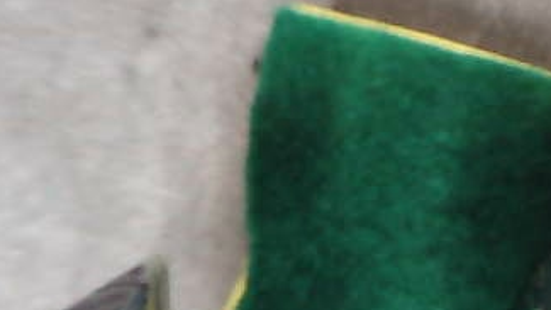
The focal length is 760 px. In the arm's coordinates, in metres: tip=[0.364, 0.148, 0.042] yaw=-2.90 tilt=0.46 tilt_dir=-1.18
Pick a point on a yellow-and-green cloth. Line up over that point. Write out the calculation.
Yellow-and-green cloth: pixel (412, 268)
Where the gripper would land: (356, 277)
Gap right in the picture ≈ 0.010 m
Gap up in the picture ≈ 0.003 m
Picture right, in the arm's axes = (cos(yaw), sin(yaw)) = (cos(-2.90), sin(-2.90)) = (-0.971, -0.239)
Picture up, in the arm's axes = (-sin(yaw), cos(yaw)) = (0.239, -0.971)
Move = gap right · picture right + gap up · picture up = 0.010 · (-0.971, -0.239) + 0.003 · (0.239, -0.971) = (-0.009, -0.005) m
Target = tip + move = (0.364, 0.148) + (-0.009, -0.005) = (0.355, 0.143) m
Length of the move = √((-0.009)² + (-0.005)²) = 0.010 m
Lined up before the move (within 0.02 m)? 0.010 < 0.02, so yes
